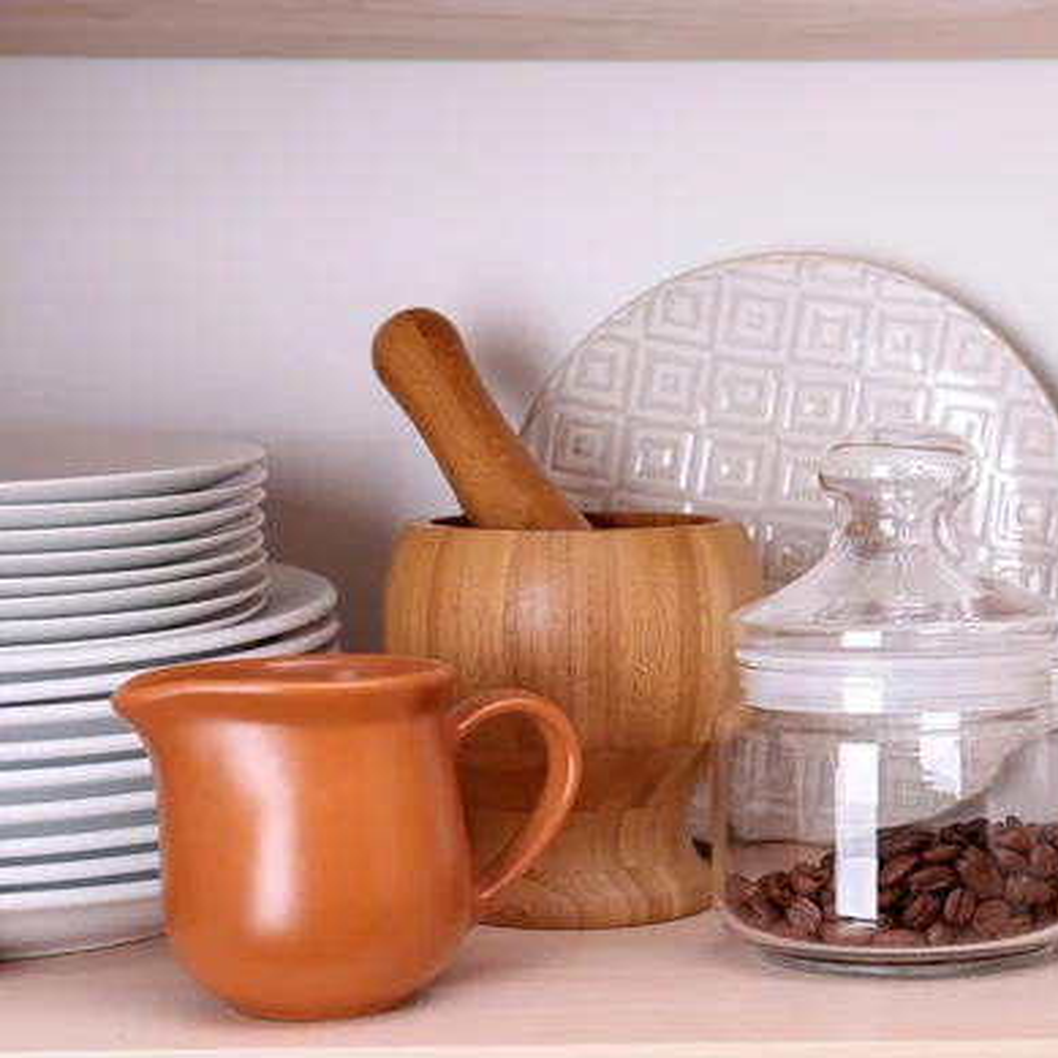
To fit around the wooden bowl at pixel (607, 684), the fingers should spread 11.8 centimetres.
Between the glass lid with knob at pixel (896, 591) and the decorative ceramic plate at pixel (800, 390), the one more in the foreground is the glass lid with knob.
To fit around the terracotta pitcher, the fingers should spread 10.8 centimetres.
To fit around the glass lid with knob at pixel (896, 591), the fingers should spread 8.9 centimetres.
